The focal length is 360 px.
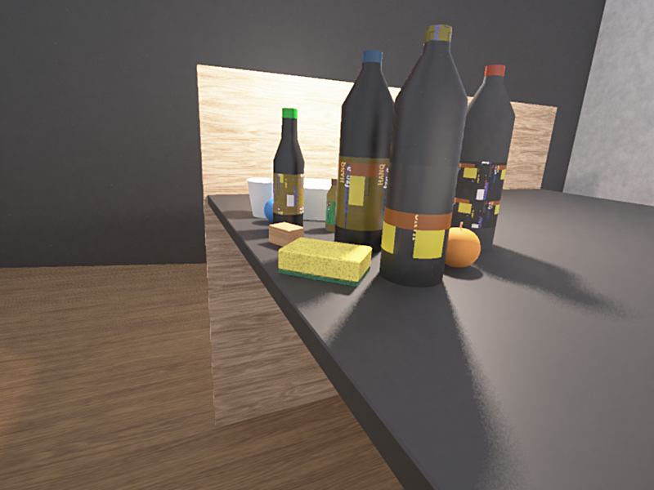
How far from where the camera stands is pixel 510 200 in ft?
4.241

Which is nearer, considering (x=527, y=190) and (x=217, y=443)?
(x=217, y=443)

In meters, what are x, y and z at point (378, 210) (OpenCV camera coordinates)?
(0.084, -0.056, 0.588)

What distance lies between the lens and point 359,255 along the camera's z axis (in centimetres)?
47.9

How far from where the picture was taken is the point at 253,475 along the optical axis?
46.14 inches

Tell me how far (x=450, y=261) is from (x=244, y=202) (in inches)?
25.20

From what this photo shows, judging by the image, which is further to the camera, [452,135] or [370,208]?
[370,208]

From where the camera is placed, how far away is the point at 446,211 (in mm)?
453

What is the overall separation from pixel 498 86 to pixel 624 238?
18.99 inches

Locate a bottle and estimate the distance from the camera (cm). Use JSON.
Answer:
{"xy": [288, 173], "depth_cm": 66.3}

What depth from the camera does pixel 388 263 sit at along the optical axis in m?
0.484

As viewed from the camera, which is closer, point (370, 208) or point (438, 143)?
point (438, 143)

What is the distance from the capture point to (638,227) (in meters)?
0.923

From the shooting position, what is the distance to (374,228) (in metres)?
0.592

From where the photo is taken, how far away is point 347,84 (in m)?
1.200

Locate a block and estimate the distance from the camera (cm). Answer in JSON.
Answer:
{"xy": [284, 233], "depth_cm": 61.0}

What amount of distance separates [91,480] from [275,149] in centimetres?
118.6

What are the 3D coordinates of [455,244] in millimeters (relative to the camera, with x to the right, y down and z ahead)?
(187, -1, 527)

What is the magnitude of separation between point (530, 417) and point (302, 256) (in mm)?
304
